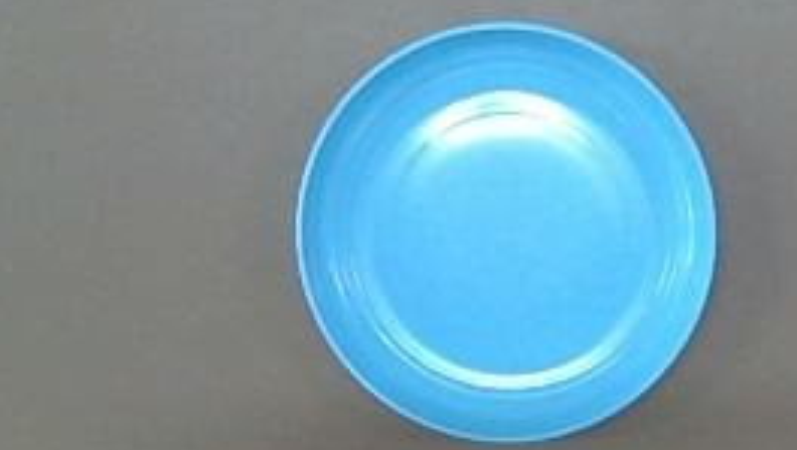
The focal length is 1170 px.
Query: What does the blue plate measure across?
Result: Roughly 7.8 inches
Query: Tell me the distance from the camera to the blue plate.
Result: Roughly 22.3 inches
